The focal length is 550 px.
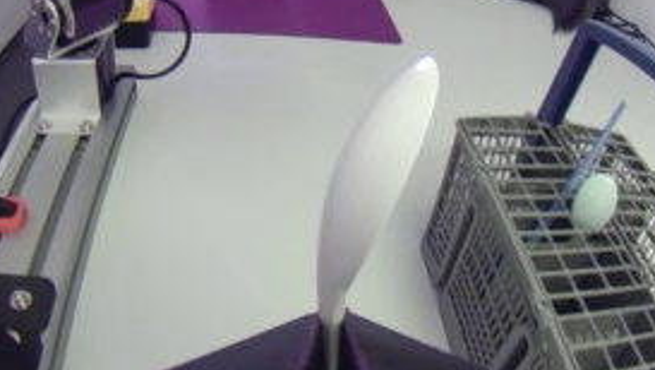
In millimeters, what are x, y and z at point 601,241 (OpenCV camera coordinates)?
(162, 34, 294)

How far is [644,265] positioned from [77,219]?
1.205 ft

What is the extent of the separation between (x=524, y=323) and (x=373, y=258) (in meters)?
0.165

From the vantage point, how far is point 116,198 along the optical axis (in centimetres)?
42.8

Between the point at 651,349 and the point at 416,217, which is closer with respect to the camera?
the point at 651,349

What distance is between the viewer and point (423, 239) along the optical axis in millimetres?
420

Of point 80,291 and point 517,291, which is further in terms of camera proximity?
point 80,291

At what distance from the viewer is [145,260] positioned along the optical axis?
0.383m

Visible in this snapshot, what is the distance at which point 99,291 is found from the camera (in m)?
0.355

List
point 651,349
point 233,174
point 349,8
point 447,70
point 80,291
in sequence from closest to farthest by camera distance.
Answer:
point 651,349 → point 80,291 → point 233,174 → point 447,70 → point 349,8

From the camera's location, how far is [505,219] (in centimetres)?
29.0

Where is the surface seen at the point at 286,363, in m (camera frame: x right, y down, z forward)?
(-0.005, 0.024, 0.070)

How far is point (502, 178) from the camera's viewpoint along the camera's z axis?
320mm

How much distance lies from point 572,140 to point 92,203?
0.354 metres

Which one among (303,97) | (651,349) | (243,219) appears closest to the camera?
(651,349)

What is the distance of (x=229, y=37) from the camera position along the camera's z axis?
671mm

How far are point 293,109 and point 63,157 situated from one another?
24.6 cm

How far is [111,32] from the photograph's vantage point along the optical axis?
17.33 inches

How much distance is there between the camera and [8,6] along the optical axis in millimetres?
1878

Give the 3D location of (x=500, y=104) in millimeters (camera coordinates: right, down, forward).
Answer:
(209, -97, 633)

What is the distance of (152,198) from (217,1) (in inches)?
16.85

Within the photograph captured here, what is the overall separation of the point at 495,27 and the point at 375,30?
0.748 feet
